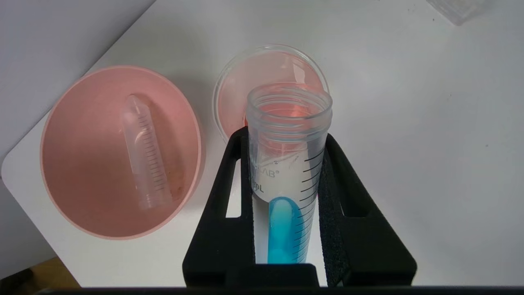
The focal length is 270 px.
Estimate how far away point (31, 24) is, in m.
0.235
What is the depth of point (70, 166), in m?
0.252
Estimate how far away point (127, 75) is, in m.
0.241
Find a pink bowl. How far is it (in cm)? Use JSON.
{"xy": [84, 159], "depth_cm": 26.5}
